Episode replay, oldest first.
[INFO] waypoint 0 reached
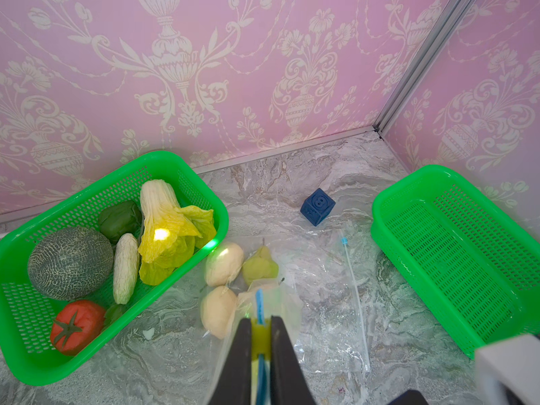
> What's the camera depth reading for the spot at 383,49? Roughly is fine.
544 millimetres
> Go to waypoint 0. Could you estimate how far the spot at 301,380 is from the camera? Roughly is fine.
64 millimetres
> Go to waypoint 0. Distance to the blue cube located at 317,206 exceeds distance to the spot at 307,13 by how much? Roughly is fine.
120 millimetres
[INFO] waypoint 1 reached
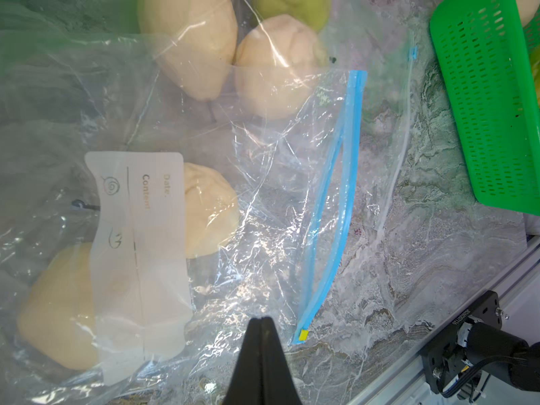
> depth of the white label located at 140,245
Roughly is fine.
128 millimetres
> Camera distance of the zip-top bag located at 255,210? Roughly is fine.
237 millimetres
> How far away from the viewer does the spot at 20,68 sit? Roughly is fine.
158 millimetres
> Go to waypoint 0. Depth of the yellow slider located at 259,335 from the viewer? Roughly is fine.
89 millimetres
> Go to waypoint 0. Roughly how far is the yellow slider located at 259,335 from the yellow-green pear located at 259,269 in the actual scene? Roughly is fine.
361 millimetres
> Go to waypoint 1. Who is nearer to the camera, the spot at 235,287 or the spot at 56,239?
The spot at 56,239
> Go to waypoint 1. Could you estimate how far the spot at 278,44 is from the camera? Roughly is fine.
171 millimetres
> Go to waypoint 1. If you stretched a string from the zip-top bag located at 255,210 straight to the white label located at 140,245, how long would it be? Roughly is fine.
125 millimetres
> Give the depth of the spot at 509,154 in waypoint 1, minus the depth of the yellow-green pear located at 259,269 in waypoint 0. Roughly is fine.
-124 millimetres
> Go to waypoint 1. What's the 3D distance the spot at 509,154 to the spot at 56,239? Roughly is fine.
518 millimetres
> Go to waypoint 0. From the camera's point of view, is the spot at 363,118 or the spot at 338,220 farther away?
The spot at 363,118
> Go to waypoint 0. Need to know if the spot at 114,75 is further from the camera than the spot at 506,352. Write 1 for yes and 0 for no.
1
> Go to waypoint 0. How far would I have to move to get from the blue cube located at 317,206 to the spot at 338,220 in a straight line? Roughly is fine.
83 millimetres
